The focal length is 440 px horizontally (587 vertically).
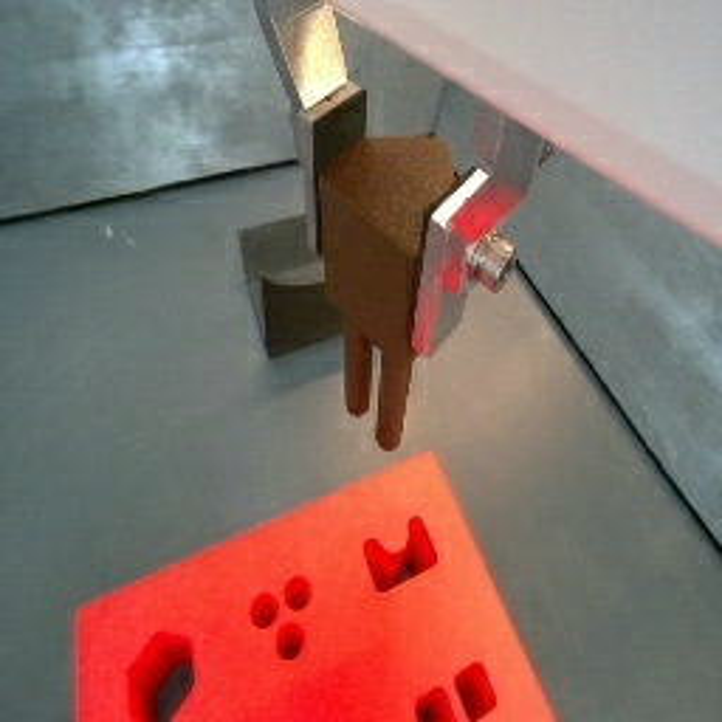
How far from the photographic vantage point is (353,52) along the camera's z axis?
22.56 inches

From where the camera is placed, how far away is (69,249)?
18.38 inches

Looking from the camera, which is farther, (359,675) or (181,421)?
(181,421)

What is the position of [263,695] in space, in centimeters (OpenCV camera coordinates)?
(-4.7, 13.1, 23.0)

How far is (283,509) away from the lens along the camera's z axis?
1.104 ft

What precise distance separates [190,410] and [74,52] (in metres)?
0.338

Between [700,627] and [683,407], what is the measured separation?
0.130 meters

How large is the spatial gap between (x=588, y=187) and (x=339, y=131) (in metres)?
0.416

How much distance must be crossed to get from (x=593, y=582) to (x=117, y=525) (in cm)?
35.1

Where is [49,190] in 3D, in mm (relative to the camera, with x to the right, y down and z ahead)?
(-339, -146, 489)

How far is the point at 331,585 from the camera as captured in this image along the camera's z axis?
0.261m

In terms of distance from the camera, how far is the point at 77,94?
0.480 meters

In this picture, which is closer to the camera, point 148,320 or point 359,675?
point 359,675

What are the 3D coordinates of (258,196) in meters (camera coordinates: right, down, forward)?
(-0.114, -0.152, 0.533)

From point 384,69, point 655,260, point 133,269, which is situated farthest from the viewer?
point 384,69

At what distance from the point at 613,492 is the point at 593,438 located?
0.039 meters

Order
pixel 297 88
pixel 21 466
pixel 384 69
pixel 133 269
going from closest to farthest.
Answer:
pixel 297 88 → pixel 21 466 → pixel 133 269 → pixel 384 69

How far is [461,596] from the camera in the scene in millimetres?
262

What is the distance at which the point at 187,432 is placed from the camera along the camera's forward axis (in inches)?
14.35

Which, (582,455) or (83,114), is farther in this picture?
(83,114)

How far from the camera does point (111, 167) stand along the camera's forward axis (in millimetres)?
505

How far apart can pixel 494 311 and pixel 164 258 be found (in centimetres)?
35.1

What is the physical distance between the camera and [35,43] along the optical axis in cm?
45.6
